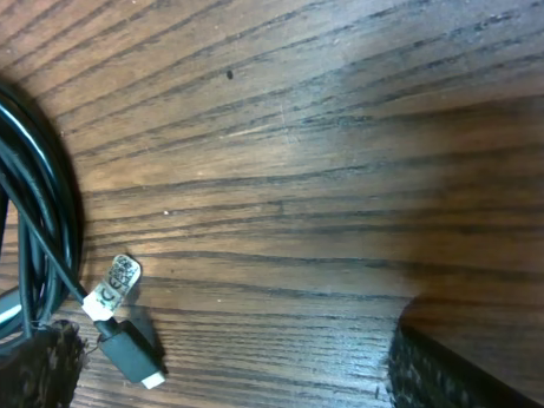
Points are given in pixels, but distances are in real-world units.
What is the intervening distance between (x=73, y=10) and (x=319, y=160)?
0.087m

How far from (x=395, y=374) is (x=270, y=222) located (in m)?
0.048

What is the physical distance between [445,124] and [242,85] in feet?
0.158

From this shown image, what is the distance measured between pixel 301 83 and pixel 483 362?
0.260ft

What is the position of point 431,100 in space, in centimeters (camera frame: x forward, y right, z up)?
(8.4, 3.4, 2.2)

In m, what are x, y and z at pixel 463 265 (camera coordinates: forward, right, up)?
(0.090, 0.043, -0.014)

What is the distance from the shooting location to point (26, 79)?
12.3cm

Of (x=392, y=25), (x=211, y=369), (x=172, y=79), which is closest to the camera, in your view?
(x=392, y=25)

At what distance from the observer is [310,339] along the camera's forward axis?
10.9 centimetres

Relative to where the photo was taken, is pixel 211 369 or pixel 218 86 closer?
pixel 218 86

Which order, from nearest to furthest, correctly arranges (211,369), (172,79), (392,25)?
(392,25), (172,79), (211,369)

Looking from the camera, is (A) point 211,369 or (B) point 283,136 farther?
(A) point 211,369

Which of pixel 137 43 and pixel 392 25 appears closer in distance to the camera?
pixel 392 25

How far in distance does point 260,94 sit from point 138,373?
100mm

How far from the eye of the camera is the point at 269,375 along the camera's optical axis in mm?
117

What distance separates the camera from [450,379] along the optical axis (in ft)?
0.237

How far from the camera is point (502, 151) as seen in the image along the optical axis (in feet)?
0.270

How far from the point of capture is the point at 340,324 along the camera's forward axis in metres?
0.105

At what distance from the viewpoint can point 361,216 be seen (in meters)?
0.095

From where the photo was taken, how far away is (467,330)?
0.306ft

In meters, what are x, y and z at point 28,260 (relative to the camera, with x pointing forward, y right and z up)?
(0.124, -0.083, -0.019)

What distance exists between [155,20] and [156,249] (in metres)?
0.068

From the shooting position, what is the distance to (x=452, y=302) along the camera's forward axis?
93 millimetres
